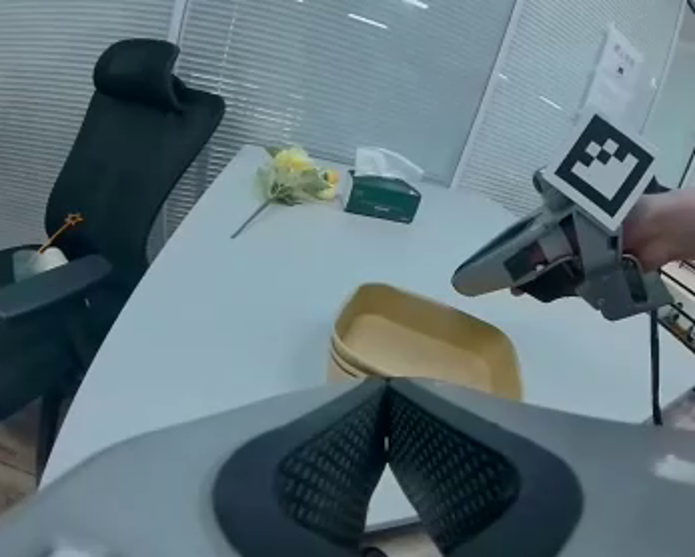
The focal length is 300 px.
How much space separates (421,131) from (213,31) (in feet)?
2.567

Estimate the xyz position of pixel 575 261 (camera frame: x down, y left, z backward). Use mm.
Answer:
(-9, -180, -202)

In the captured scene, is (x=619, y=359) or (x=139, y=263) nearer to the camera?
(x=619, y=359)

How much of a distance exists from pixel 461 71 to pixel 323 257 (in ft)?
3.047

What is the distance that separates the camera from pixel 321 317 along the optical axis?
0.349 meters

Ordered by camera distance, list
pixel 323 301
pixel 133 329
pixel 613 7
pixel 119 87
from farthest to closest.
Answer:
pixel 613 7 > pixel 119 87 > pixel 323 301 > pixel 133 329

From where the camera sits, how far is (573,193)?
163 millimetres

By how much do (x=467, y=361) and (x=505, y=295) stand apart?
0.796 feet

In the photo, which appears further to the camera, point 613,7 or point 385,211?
point 613,7

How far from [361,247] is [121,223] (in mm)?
645

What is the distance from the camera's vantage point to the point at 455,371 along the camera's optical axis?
0.288 m

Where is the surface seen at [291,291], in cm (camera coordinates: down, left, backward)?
(1.7, 6.9, -37.4)

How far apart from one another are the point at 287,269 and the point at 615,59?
1.710m

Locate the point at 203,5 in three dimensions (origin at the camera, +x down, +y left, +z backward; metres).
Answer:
(-0.809, 0.467, -0.665)

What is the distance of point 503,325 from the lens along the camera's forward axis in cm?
41.0

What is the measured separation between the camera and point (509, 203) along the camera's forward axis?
1227 millimetres

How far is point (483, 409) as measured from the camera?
0.082 metres

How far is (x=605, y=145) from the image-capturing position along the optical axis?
0.470ft

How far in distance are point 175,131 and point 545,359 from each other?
920 millimetres

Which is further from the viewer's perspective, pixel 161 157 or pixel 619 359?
pixel 161 157

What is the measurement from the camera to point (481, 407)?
0.083m

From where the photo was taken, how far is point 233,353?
27.6 cm

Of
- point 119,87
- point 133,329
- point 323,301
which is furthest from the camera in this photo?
point 119,87
